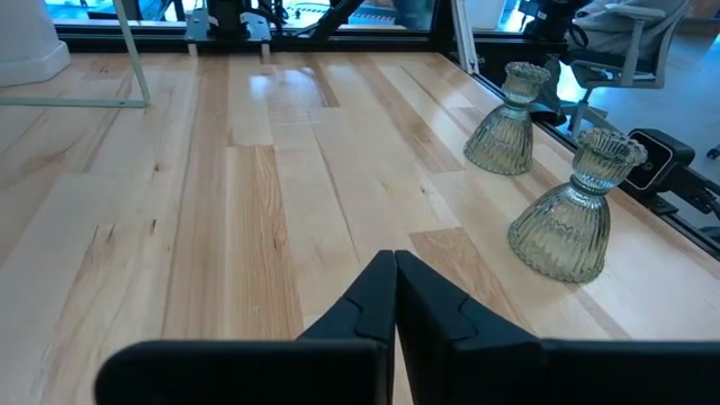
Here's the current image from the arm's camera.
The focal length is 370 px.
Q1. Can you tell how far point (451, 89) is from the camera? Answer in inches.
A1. Roughly 21.2 inches

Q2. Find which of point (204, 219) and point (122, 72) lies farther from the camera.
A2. Point (122, 72)

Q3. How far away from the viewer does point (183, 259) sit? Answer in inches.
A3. Roughly 9.6 inches

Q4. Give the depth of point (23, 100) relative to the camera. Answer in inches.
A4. Roughly 15.6 inches

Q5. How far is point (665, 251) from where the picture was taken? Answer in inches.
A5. Roughly 11.5 inches

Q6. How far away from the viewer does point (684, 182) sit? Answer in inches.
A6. Roughly 12.5 inches

